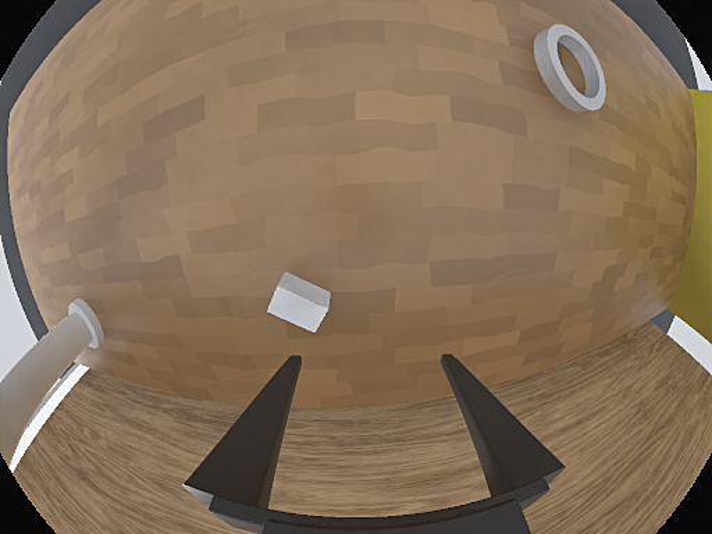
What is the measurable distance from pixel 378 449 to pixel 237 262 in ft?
1.082

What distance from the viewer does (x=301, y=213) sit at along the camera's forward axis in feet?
0.669

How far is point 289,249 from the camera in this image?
0.215 metres

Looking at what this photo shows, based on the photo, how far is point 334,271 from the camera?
0.225 meters

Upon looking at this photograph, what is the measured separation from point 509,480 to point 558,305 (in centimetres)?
30.3

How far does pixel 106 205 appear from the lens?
0.184 meters

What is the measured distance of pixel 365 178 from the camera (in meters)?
0.195

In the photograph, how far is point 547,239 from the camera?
219mm

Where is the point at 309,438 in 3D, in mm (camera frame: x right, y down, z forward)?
(-75, 275, 330)

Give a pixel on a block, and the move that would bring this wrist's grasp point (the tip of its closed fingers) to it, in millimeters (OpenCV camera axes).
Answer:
(299, 302), offset (-55, -20, 76)

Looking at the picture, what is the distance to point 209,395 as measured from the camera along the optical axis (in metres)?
0.292

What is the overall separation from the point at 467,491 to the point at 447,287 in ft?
0.961

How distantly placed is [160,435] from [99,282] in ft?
0.970

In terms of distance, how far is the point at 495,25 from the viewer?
134 mm

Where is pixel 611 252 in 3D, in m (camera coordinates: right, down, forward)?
(0.374, -0.021, 0.228)

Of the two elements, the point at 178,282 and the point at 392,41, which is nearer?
the point at 392,41

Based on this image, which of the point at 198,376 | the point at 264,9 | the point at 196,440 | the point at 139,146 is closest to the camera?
the point at 264,9

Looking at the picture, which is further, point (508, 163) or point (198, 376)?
point (198, 376)
